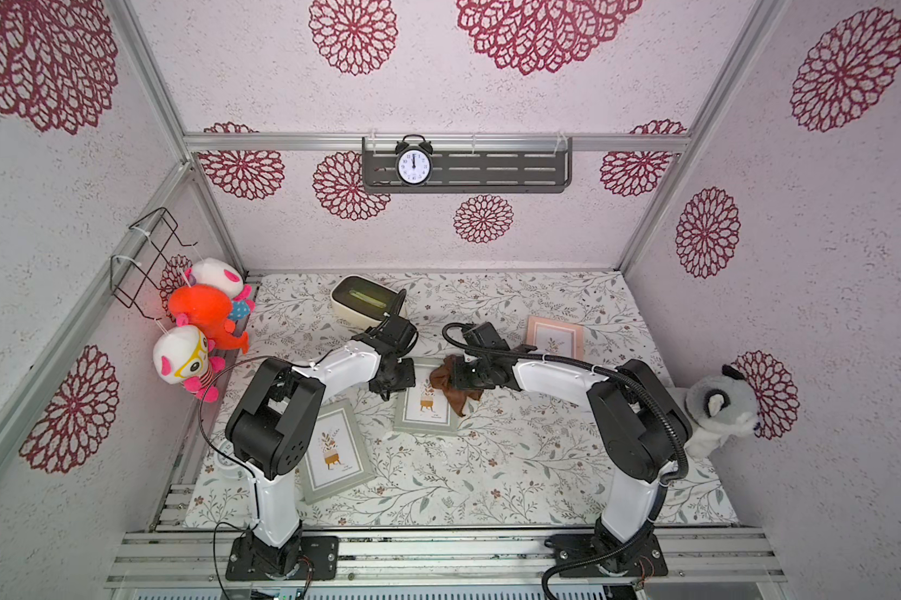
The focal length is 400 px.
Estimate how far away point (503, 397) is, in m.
0.97
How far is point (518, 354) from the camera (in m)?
0.72
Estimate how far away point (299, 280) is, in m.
1.22
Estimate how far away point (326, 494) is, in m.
0.82
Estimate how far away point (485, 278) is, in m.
1.23
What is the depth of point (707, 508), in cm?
81.5
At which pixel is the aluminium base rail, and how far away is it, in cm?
(365, 554), 76.7 cm
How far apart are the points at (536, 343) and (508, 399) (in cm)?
17.7
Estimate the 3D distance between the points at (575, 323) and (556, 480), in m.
0.44
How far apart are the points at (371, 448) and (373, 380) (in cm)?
27.2
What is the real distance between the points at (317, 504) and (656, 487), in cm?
61.4
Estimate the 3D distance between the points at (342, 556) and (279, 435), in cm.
41.1
